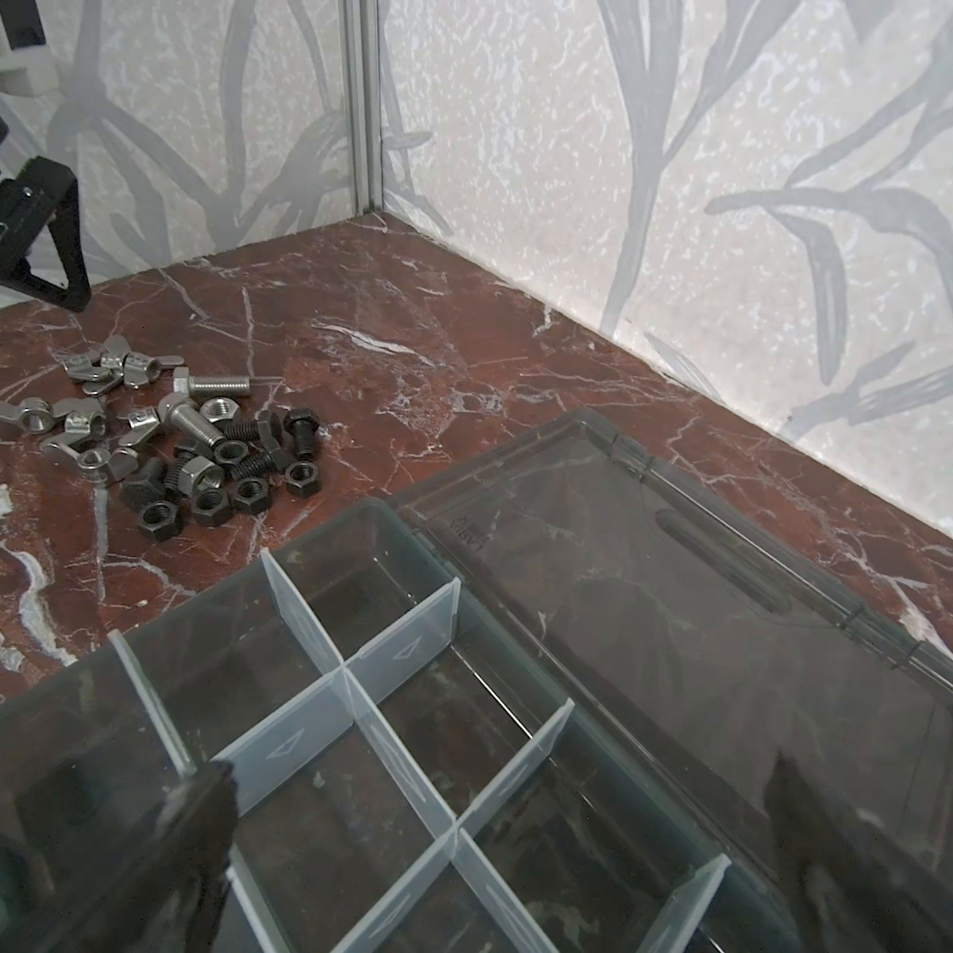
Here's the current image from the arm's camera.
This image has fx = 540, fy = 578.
**The translucent divider @ <677, 921> is the target. Which way does the silver nut @ <217, 408> have to move in the image to reach it, right or left?**
right

**Should the gripper be moved down or up in the picture so that it moves away from the translucent divider @ <677, 921>?**
up

**Seen from the camera, does the silver nut @ <217, 408> have to move closer or farther to get over to the translucent divider @ <677, 921>?**
closer

**Should the silver nut @ <217, 408> go down or up in the frame in order to reach the translucent divider @ <677, 921>?**
down

